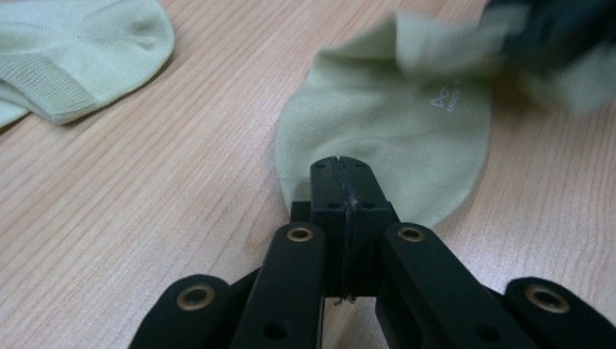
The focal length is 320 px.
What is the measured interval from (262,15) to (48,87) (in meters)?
0.10

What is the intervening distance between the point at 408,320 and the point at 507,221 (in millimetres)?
69

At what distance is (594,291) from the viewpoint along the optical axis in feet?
0.32

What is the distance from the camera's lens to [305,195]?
0.321 ft

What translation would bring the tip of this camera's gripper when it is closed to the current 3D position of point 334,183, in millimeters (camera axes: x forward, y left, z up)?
(-26, 3, 4)

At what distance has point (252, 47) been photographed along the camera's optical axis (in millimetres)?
154

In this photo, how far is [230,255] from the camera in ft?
0.35

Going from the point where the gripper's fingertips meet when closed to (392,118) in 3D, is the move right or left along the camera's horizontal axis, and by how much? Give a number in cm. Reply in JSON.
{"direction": "right", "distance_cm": 2.0}

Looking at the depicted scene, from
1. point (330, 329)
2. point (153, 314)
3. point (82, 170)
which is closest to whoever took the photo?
point (153, 314)

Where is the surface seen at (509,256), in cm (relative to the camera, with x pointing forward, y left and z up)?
(10.2, -6.6, -2.7)

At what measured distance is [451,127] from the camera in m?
0.11

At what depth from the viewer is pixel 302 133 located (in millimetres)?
106

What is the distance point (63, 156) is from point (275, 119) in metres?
0.09

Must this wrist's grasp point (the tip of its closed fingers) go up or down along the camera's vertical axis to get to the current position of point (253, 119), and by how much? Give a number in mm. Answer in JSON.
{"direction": "up", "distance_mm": 29}

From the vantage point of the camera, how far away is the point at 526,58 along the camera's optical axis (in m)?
0.08

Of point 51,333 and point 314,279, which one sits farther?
point 51,333

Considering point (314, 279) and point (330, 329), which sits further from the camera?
point (330, 329)

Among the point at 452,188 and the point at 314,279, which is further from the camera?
the point at 452,188

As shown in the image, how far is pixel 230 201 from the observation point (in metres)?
0.12

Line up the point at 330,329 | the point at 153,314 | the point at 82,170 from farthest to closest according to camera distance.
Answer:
the point at 82,170 → the point at 330,329 → the point at 153,314

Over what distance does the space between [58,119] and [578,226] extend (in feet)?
0.66

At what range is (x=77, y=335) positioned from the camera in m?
0.10

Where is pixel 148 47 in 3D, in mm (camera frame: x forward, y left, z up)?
(148, 75, 60)

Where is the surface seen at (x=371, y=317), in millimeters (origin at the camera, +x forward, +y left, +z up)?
(95, -20, -43)

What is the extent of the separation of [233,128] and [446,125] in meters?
0.08

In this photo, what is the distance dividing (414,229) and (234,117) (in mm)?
91

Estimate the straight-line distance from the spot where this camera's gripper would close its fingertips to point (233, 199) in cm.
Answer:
3.8
